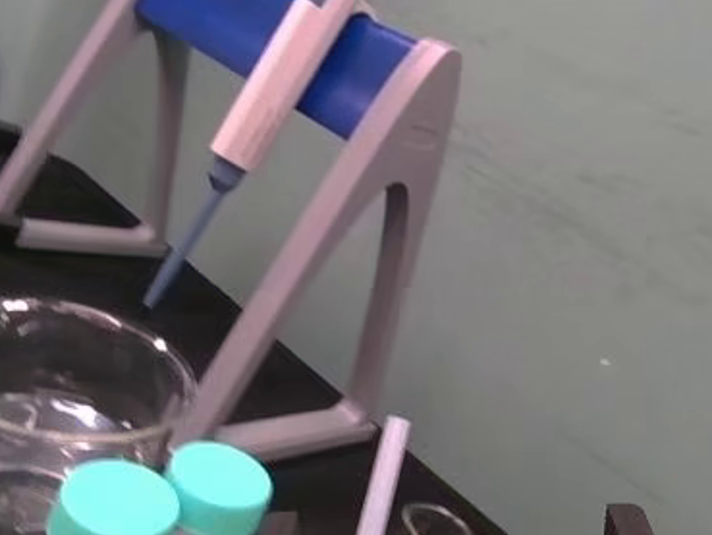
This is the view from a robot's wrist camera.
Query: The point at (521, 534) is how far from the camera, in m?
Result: around 0.785 meters
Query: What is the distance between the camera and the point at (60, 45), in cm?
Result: around 143.2 centimeters
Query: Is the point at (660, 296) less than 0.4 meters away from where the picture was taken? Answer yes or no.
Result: no
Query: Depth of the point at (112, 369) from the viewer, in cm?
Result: around 32.0 centimeters
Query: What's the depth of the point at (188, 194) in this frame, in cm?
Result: around 115.5 centimeters
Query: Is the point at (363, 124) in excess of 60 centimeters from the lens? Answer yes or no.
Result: no
